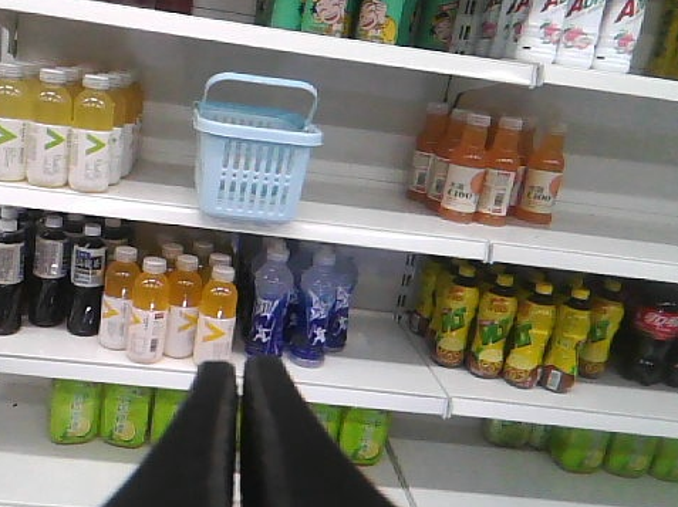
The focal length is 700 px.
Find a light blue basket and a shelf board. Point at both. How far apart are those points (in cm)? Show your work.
Light blue basket: pixel (253, 148), depth ~ 104.4 cm
Shelf board: pixel (377, 374), depth ~ 131.1 cm
Difference across the image ~ 45.5 cm
Depth difference = 131.1 - 104.4 = 26.7 cm
Distance = sqrt(difference across the image**2 + depth difference**2) = sqrt(45.5**2 + 26.7**2) = 52.8 cm
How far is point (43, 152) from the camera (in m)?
1.096
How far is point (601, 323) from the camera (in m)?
1.378
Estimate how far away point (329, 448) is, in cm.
8.8
